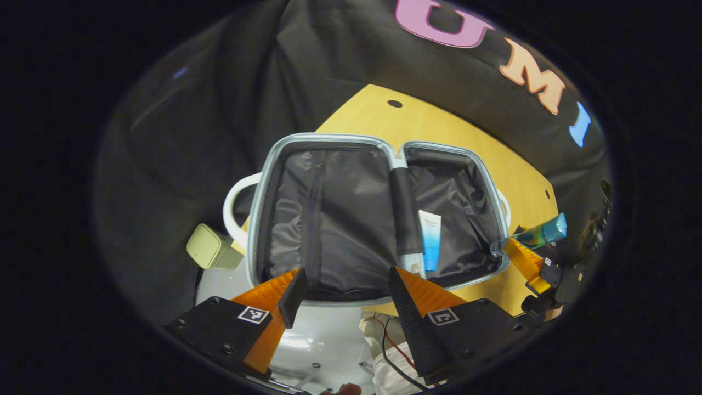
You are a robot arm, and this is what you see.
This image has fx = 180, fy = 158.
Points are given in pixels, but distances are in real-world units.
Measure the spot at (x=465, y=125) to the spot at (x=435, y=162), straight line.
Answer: 14.8 in
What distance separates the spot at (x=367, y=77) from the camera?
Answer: 20.8 in
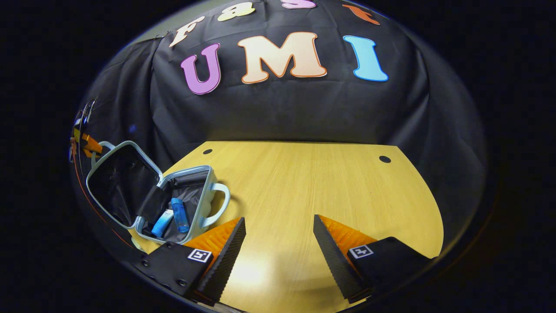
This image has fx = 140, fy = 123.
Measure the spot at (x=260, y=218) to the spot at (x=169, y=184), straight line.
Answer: 14.4 in
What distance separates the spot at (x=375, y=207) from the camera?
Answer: 11.5 in
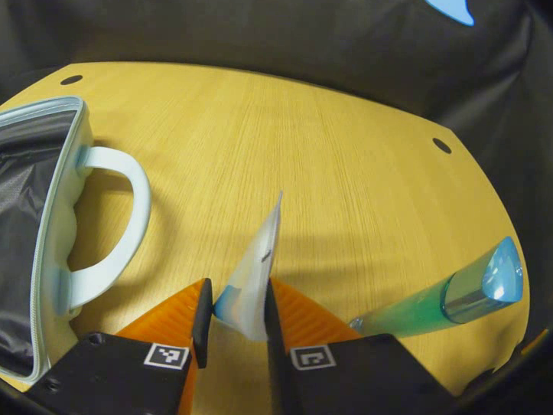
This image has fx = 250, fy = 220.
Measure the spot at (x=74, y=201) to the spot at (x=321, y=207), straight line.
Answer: 9.3 in
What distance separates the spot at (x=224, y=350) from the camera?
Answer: 5.7 in
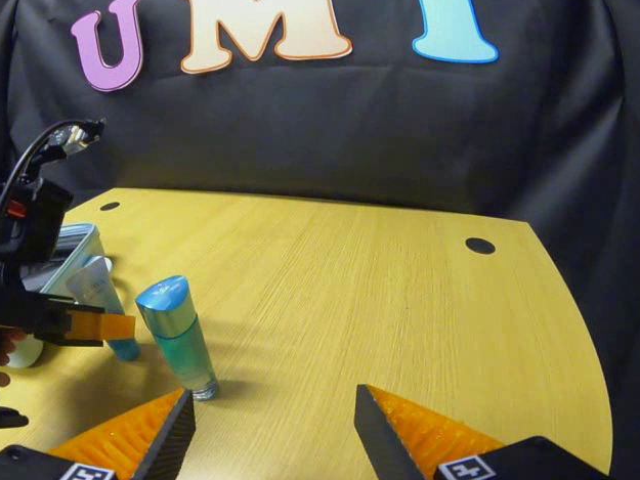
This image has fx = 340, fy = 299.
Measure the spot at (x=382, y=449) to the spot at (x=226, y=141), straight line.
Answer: 28.2 in
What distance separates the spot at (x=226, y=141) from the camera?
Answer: 27.1 in
